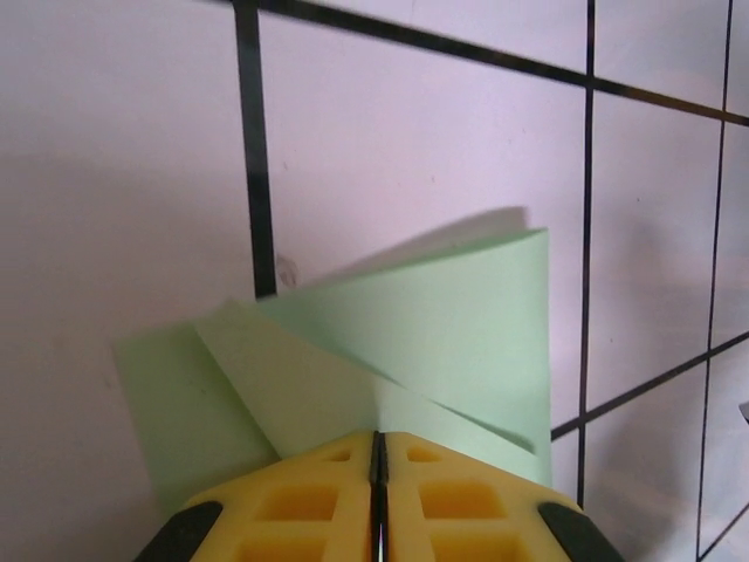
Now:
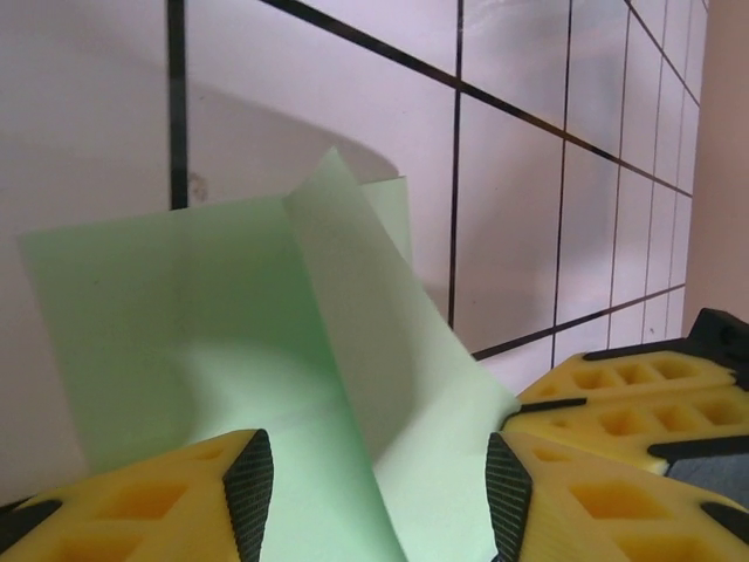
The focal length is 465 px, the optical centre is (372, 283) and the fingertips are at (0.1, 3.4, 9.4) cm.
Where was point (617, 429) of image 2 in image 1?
out of view
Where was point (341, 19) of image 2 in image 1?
[449, 34]
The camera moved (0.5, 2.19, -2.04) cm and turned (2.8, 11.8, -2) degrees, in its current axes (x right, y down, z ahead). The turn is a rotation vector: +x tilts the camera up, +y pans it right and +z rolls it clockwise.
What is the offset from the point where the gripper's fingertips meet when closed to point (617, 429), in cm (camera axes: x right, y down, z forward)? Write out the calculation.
Same point in image 1: out of view, so can't triangulate
Depth ≈ 12.4 cm
Right of the camera = (x - centre x) · depth / focal length = (617 - 372) · 12.4 / 465 = 6.5 cm
Down from the camera = (y - centre y) · depth / focal length = (429 - 283) · 12.4 / 465 = 3.9 cm
From the fingertips = (right, down, depth) - fingertips = (6.5, 3.9, 12.4) - (0.1, 3.4, 9.4) = (6.4, 0.5, 3.0) cm
Would closing now pinch that exact spot? no
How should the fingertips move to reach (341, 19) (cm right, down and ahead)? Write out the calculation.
Same point in image 1: (449, 34)
Lens distortion: small
Corrected for the turn = (449, 34) rotated by (-2.8, -11.8, 2) degrees = (360, 67)
Shift in y = 67 - 19 = 48 px
Pixels from centre = 67 - 283 = -216 px
Depth = (focal length · move down - pixels from centre · move ahead) / shift = (465 · 2.19 - (-216) · (-2.04)) / 48 = (1018.35 - 440.64) / 48 = 577.71 / 48 = 12.0 cm
Right of the camera = (x - centre x) · depth / focal length = (341 - 372) · 12.0 / 465 = -0.8 cm
Down from the camera = (y - centre y) · depth / focal length = (19 - 283) · 12.0 / 465 = -6.8 cm
From the fingertips = (right, down, depth) - fingertips = (-0.8, -6.8, 12.0) - (0.1, 3.4, 9.4) = (-0.9, -10.2, 2.6) cm
Would closing now pinch that exact spot? no
